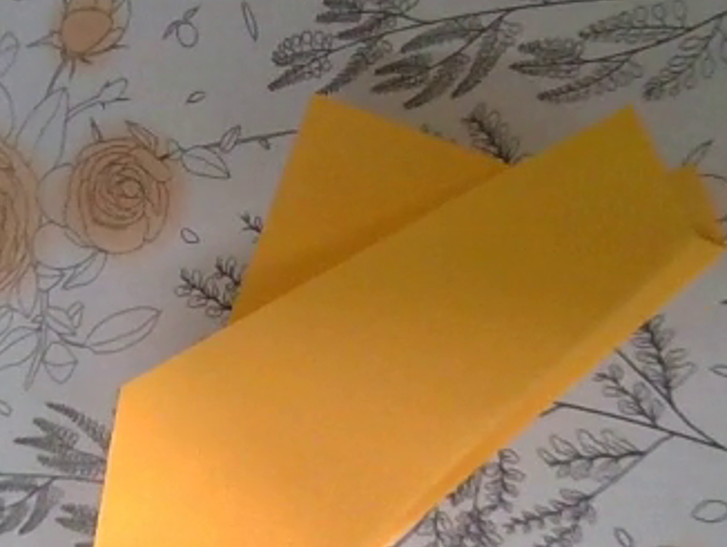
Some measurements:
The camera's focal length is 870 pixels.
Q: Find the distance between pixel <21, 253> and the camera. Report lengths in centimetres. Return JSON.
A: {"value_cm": 20.2}
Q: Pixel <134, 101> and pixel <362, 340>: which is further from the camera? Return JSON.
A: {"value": "pixel <134, 101>"}
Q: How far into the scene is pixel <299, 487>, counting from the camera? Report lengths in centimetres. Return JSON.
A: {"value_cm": 15.9}
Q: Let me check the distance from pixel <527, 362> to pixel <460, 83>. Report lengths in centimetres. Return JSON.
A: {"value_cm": 6.2}
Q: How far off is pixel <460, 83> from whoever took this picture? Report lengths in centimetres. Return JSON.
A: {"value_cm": 17.9}
